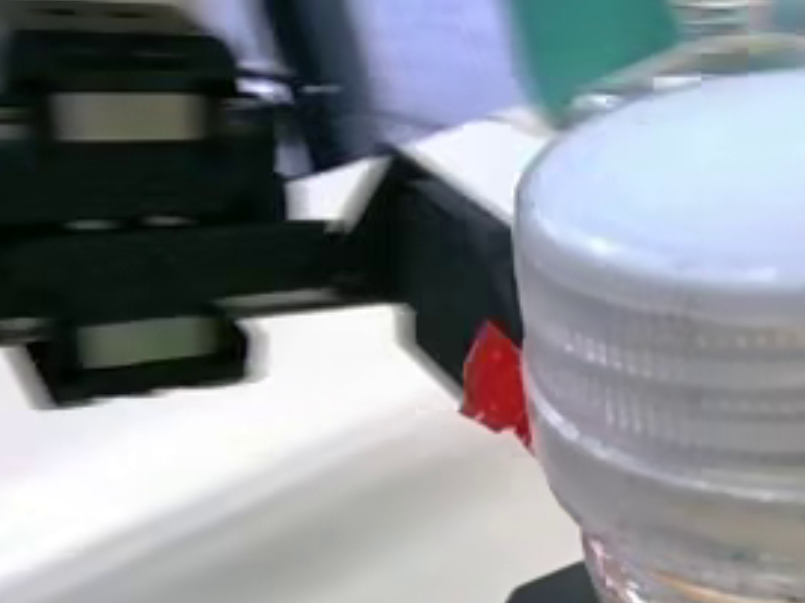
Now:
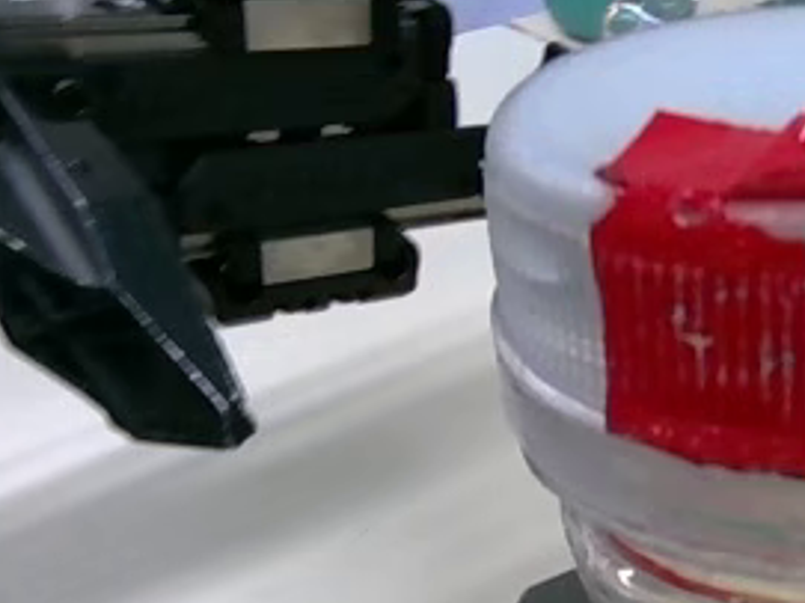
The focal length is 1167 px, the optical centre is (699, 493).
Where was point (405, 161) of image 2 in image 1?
moved
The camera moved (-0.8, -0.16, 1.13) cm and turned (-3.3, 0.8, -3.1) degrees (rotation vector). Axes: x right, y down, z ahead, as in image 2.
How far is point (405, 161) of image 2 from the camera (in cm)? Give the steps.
Match in image 1: it moved, so can't triangulate
Depth by eye ≈ 18.8 cm
